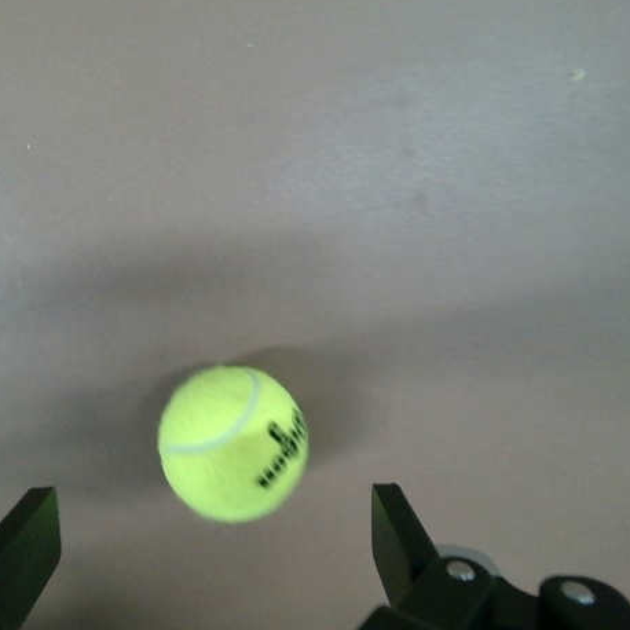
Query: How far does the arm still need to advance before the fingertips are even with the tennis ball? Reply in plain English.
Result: The tennis ball: 0.053 m.
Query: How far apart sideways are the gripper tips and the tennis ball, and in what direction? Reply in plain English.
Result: Something like 0.005 m right.
